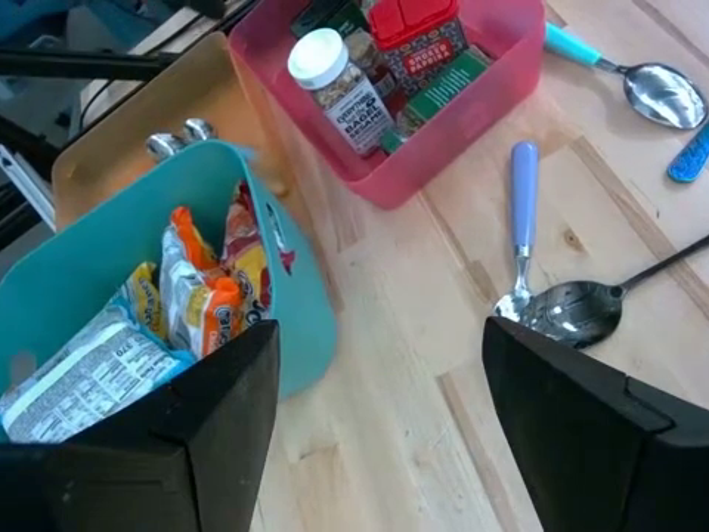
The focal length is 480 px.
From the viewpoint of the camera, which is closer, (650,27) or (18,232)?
(650,27)

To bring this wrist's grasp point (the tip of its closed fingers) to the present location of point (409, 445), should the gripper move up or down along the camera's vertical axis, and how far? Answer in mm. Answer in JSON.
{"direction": "down", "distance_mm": 107}

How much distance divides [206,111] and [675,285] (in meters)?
0.484

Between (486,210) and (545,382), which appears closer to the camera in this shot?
(545,382)

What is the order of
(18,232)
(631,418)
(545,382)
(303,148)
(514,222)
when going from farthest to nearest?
1. (18,232)
2. (303,148)
3. (514,222)
4. (545,382)
5. (631,418)

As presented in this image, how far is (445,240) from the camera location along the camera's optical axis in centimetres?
37.8

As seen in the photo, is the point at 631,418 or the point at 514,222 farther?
the point at 514,222

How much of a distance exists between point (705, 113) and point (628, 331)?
158mm

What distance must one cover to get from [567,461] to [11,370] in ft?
1.489

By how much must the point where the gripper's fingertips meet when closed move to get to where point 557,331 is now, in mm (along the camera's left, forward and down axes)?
(-117, 191, 23)

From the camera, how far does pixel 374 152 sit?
0.420 m

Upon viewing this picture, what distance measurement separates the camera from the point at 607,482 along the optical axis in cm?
7.1

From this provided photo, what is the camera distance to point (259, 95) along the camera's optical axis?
1.568 feet

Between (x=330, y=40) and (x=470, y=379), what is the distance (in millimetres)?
260

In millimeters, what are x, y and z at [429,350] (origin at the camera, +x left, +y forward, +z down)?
(-54, 354, 62)

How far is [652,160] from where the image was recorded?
1.086ft

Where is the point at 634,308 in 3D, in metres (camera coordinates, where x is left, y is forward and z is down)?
(-0.177, 0.306, 0.027)

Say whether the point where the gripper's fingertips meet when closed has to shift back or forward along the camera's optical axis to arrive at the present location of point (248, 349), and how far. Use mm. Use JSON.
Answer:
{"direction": "back", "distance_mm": 20}

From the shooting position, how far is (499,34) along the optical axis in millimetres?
395

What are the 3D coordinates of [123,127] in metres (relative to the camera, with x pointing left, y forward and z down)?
(0.264, 0.543, -0.158)

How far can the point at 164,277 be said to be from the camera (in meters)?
0.365

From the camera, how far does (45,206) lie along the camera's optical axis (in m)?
0.535

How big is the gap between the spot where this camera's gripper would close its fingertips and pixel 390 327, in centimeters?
26.6

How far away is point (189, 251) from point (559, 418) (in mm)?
325

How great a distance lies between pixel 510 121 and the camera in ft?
1.271

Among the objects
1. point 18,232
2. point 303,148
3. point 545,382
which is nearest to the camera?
point 545,382

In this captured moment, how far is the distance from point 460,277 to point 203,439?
0.314 m
